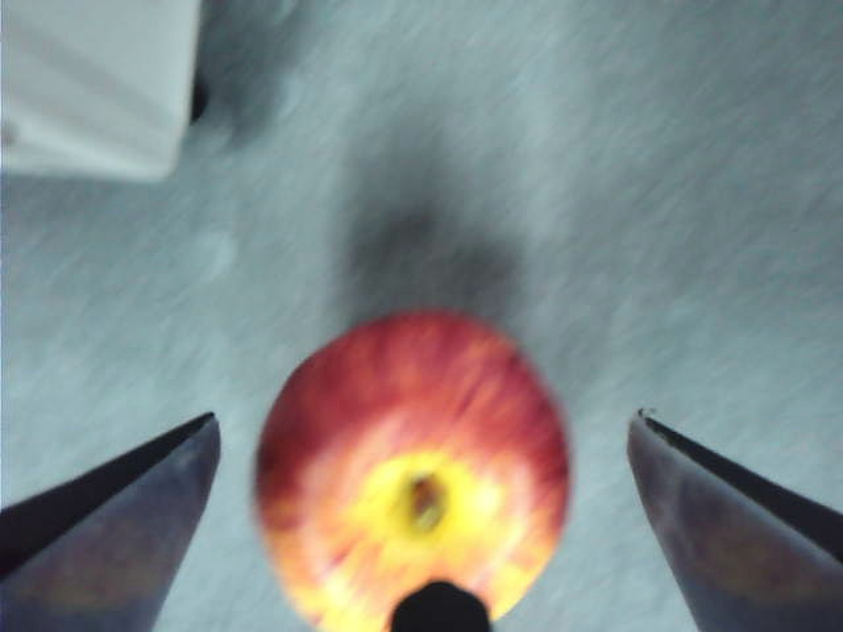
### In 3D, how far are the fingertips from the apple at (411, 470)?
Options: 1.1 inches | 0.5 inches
0.5 inches

